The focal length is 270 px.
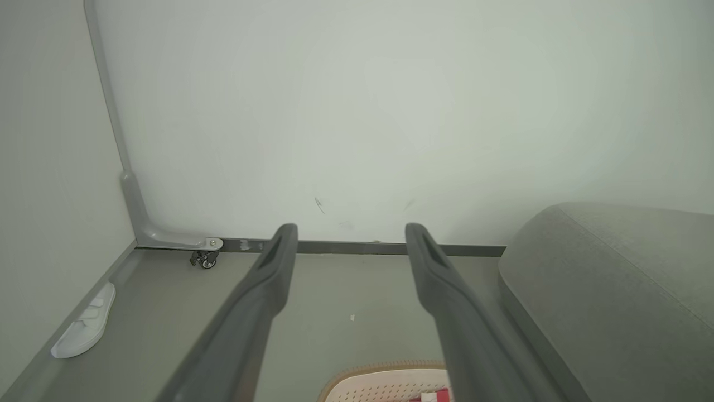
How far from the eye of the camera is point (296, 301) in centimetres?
68.7

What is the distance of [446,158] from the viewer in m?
0.742

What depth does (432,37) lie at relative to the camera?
58.5cm

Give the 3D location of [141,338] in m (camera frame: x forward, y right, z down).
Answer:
(0.546, -0.446, 0.298)

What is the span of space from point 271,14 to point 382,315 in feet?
2.352

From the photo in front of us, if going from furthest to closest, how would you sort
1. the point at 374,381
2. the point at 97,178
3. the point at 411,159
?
the point at 411,159, the point at 97,178, the point at 374,381

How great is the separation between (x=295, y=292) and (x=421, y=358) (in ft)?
1.104

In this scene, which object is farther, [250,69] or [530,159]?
[530,159]

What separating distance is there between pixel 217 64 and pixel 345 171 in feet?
1.223

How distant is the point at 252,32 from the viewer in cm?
54.4

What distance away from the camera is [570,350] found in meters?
0.496

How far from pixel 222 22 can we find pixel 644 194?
1351mm

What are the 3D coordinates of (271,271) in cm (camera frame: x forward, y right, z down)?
(8.6, -2.7, 2.4)

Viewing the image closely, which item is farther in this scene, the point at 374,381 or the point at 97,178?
the point at 97,178

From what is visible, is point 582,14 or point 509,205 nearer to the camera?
point 582,14

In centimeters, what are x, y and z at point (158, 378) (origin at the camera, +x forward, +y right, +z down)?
(48.6, -36.8, 34.2)

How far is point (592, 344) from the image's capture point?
456mm

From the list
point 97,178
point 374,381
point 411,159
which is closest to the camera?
point 374,381

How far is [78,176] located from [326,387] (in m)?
0.575

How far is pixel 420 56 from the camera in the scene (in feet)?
1.976

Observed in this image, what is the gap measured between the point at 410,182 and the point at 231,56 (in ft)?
1.723

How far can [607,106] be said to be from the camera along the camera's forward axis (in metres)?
0.708

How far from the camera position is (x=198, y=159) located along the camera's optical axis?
2.163 ft
